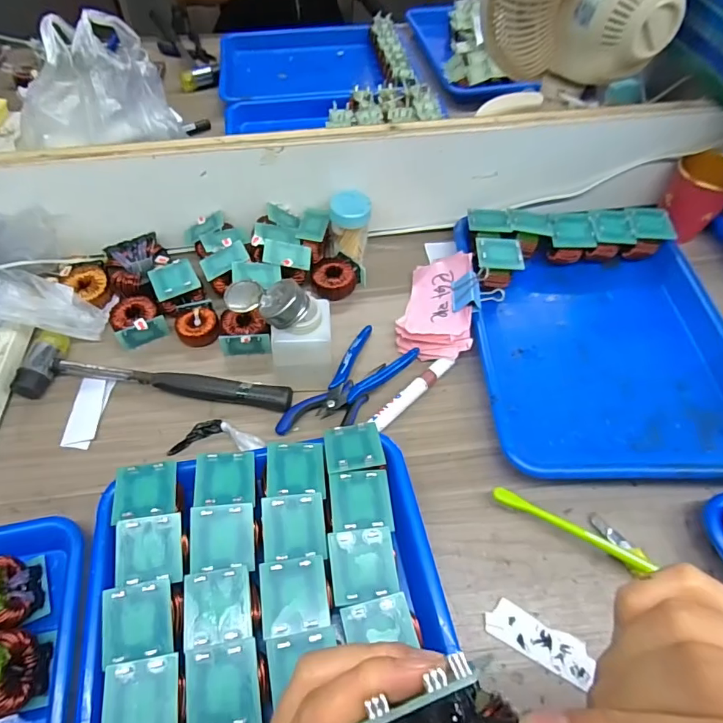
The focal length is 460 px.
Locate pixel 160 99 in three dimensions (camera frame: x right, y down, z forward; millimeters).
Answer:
(-273, -354, 606)

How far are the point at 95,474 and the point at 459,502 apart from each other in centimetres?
32.3

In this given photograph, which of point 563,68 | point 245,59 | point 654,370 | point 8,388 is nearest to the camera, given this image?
point 8,388

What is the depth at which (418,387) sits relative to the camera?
0.448 m

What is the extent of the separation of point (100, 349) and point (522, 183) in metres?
0.644

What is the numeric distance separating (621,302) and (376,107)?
0.435m

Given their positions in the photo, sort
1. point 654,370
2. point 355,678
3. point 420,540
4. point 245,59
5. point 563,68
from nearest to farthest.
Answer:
point 355,678 → point 420,540 → point 654,370 → point 563,68 → point 245,59

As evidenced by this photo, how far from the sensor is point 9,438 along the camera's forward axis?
1.320 ft

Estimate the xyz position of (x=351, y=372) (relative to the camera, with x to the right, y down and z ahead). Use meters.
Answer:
(-0.012, 0.011, 0.462)

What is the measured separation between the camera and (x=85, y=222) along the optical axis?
0.499 meters

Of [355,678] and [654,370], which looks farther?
[654,370]

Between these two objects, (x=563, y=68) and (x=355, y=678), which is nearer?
(x=355, y=678)

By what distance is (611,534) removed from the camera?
38.6 cm

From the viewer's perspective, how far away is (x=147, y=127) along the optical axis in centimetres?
57.5

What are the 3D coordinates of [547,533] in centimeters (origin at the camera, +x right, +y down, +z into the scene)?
(15.2, 14.3, 39.3)

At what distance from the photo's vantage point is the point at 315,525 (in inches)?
13.15

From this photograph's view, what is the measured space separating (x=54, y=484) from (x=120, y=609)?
15.6cm

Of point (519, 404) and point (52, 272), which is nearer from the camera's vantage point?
point (519, 404)

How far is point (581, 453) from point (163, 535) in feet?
1.167

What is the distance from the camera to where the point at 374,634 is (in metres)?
0.299

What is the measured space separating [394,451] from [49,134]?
503 mm

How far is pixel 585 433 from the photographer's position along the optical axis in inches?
17.51

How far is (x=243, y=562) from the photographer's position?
1.053 feet
